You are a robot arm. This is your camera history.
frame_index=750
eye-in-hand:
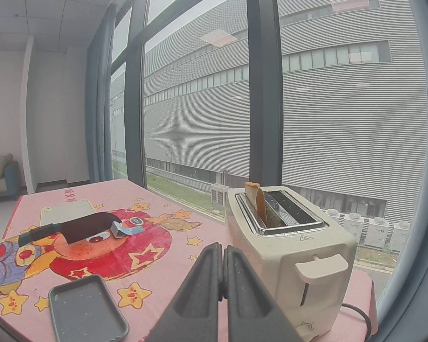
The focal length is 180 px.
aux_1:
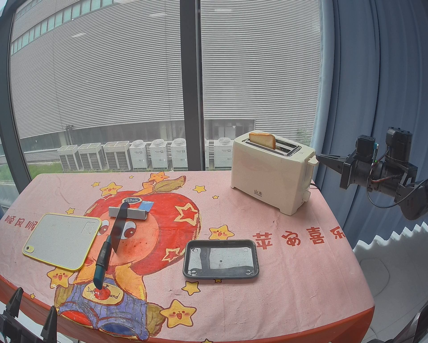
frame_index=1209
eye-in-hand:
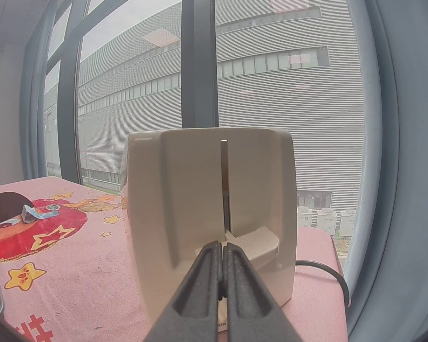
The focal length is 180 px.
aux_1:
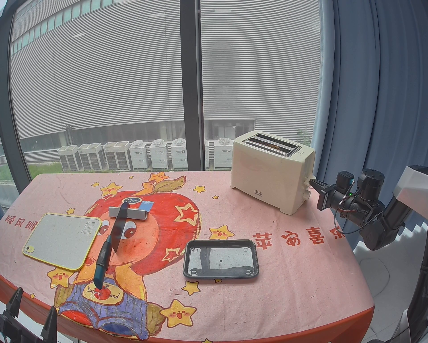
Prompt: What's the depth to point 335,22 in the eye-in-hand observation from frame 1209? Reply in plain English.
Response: 0.396 m.

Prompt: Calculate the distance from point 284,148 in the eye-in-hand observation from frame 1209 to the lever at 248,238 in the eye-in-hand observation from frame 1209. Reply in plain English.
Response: Somewhere around 0.065 m.

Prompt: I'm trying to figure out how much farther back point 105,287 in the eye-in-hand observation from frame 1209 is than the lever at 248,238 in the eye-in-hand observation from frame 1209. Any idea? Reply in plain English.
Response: It's 0.054 m deeper.

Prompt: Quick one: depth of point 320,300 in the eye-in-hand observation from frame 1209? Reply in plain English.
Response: I'd say 0.137 m.

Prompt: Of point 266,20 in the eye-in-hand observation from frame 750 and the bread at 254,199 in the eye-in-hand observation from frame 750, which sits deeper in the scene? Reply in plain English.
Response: It's point 266,20 in the eye-in-hand observation from frame 750.

